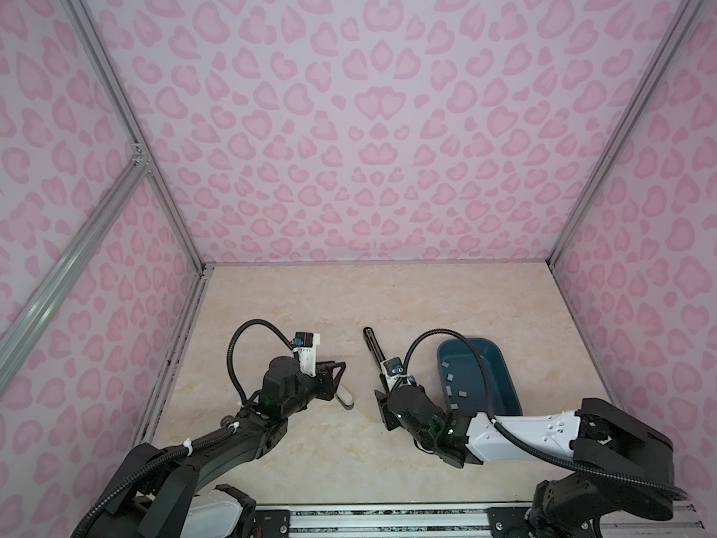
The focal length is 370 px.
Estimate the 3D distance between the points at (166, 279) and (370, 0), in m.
0.88
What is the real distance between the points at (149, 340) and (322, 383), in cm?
55.5
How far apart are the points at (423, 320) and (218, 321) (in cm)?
60.4
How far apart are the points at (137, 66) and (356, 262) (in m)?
0.76
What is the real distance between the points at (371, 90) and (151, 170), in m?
0.60
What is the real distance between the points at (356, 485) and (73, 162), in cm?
89.0
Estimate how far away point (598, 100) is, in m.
0.88
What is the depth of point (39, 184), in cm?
67.1
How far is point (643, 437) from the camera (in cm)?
46.3
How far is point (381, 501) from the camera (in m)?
0.79
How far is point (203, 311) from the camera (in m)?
1.12
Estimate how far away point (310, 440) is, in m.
0.87
